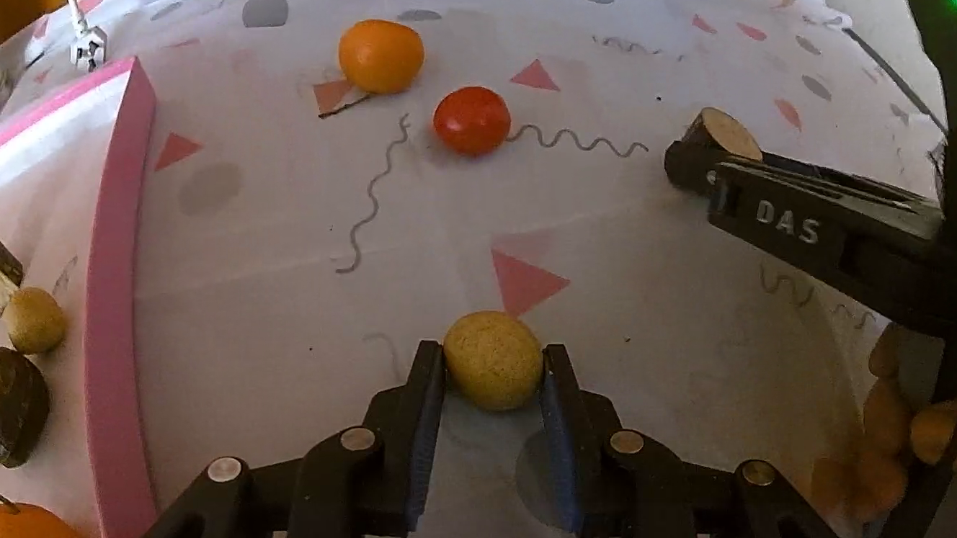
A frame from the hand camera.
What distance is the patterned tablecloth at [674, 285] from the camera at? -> Estimated at 14.7 cm.
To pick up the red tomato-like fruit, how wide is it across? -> 3.0 cm, roughly.
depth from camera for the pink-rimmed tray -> 11.8 cm, roughly.
